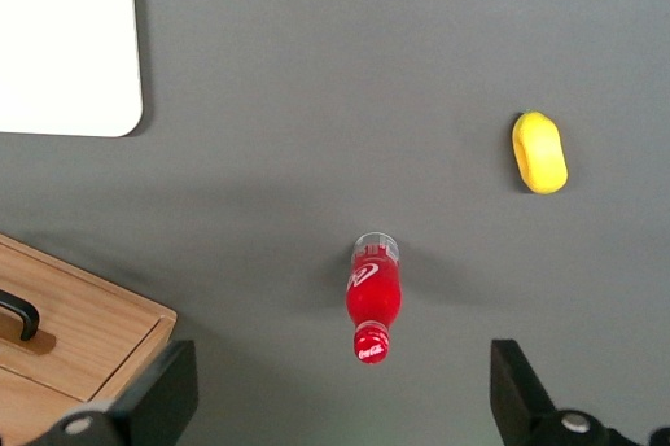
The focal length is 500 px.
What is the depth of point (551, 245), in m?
0.57
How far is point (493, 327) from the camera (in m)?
0.59
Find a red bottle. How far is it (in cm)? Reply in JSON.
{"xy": [372, 291], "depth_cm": 44.9}
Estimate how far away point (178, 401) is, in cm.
12.9
